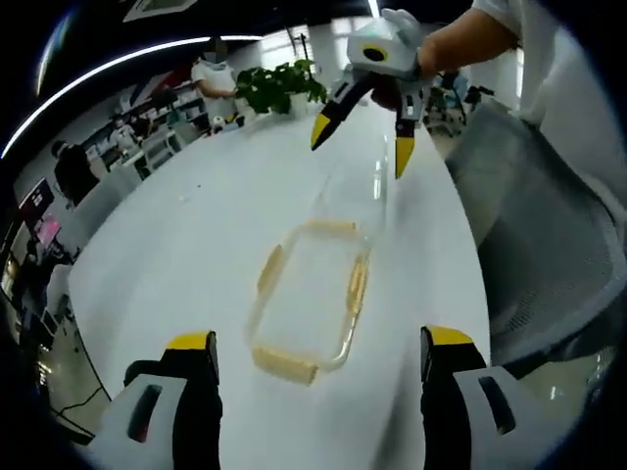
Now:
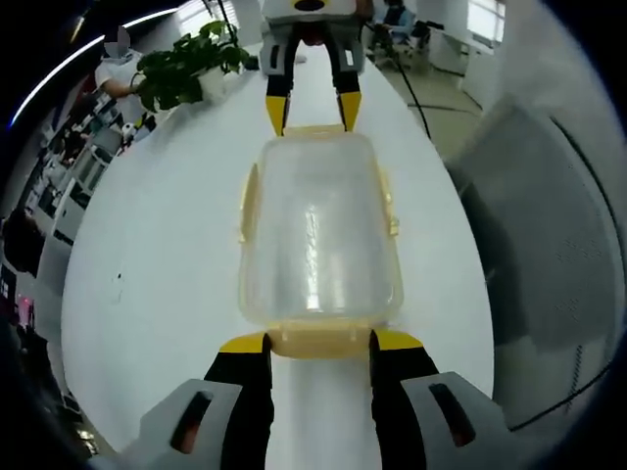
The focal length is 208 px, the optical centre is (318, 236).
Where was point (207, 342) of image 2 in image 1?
[263, 210]
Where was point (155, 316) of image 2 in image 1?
[224, 202]
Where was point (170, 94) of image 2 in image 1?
[265, 102]
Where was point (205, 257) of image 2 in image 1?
[280, 177]
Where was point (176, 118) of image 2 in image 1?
[262, 123]
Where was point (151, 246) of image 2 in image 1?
[237, 173]
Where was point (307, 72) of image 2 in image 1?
[366, 112]
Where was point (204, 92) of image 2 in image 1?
[291, 108]
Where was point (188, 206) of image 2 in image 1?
[273, 159]
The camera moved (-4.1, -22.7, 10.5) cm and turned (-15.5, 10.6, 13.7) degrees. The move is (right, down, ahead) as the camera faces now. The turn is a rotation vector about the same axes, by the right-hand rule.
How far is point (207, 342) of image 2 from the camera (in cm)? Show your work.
Match in image 1: (263, 210)
Lens distortion: too large to triangulate
Depth ≈ 19.9 cm
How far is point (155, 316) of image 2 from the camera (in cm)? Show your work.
Match in image 1: (224, 202)
Lens distortion: too large to triangulate
Depth ≈ 21.8 cm
